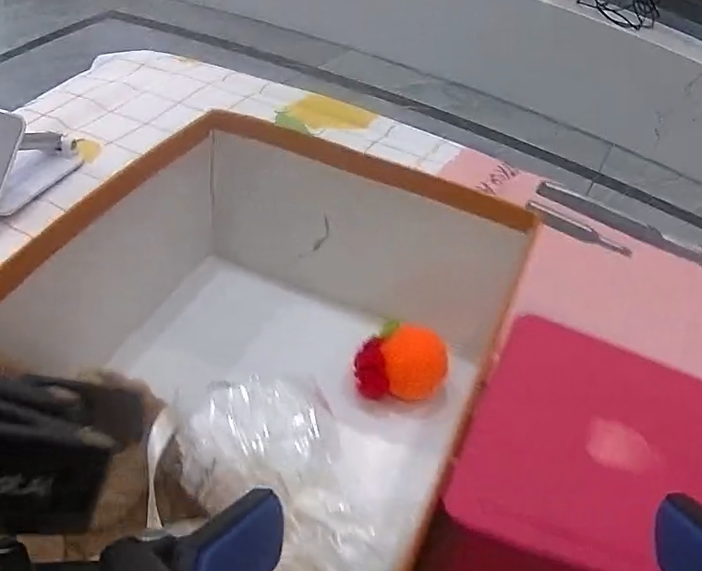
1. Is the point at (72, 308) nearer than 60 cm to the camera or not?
yes
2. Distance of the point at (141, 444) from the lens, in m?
about 0.293 m
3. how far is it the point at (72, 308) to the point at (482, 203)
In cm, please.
about 22.9 cm
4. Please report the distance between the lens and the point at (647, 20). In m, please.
about 1.632 m
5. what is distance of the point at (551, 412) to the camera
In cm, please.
about 25.3 cm
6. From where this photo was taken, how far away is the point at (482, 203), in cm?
about 38.0 cm
